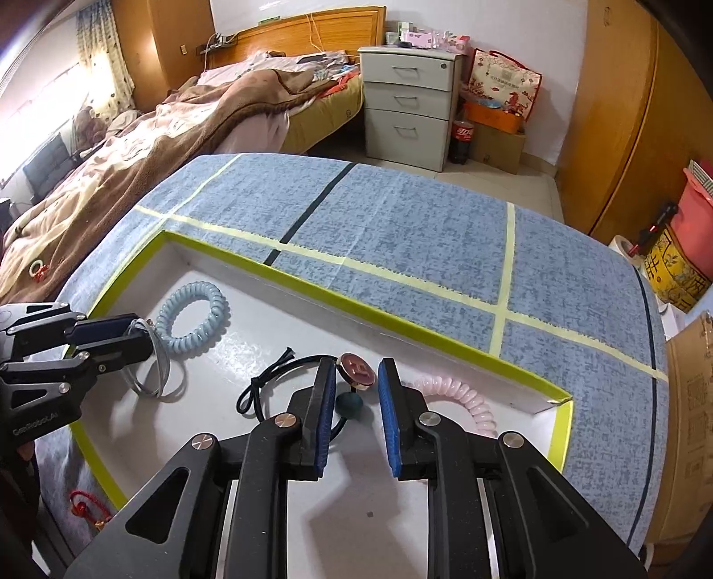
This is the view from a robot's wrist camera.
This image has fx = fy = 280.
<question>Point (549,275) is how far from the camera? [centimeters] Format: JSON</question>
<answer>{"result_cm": 16.2}</answer>
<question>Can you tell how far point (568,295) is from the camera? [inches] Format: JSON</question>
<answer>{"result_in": 6.0}</answer>
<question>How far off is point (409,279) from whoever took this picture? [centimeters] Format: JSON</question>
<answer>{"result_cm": 16.8}</answer>
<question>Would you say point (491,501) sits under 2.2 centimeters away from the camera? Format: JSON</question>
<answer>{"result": false}</answer>
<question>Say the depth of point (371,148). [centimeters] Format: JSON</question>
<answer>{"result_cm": 119.3}</answer>
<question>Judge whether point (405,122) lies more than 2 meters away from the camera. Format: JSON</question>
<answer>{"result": false}</answer>
